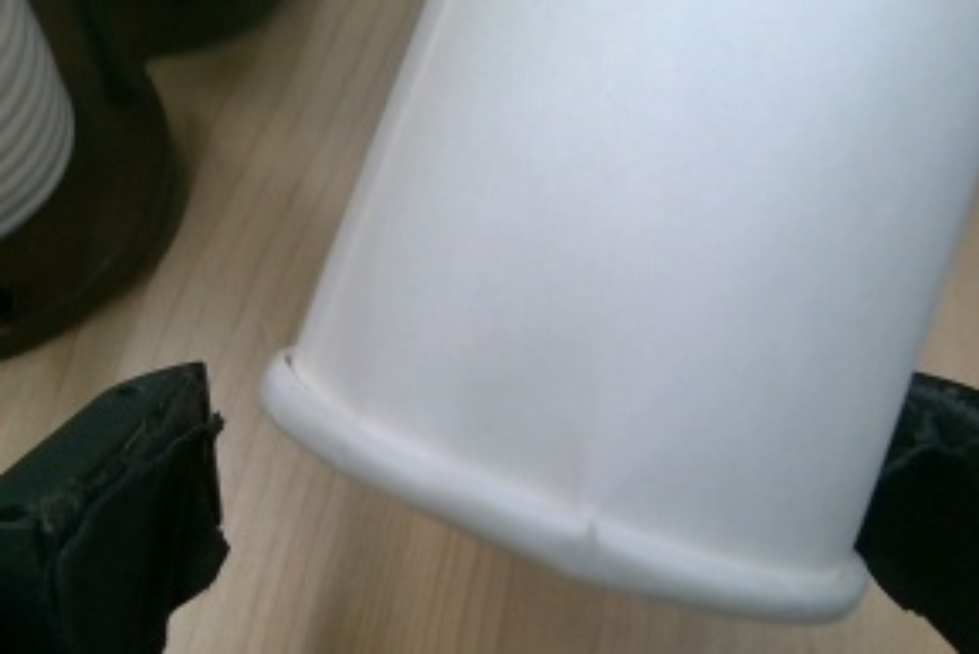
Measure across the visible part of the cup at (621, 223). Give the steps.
Actual size ~ 5.7 cm
Endpoints: (370, 147), (931, 317)
Size in pixels = sqrt((931 - 370)**2 + (317 - 147)**2) = 586 px
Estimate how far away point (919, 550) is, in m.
0.086
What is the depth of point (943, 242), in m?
0.069
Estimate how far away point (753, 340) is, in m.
0.065
